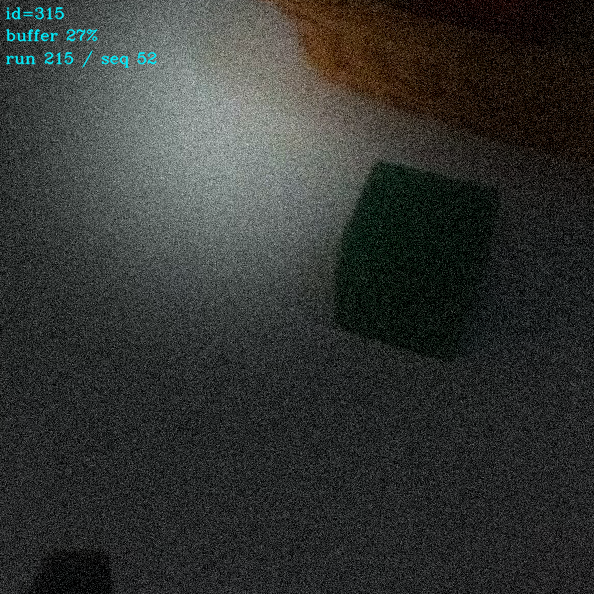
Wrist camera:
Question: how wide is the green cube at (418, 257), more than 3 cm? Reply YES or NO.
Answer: YES

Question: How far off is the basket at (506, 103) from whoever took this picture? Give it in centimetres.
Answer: 52.5 cm

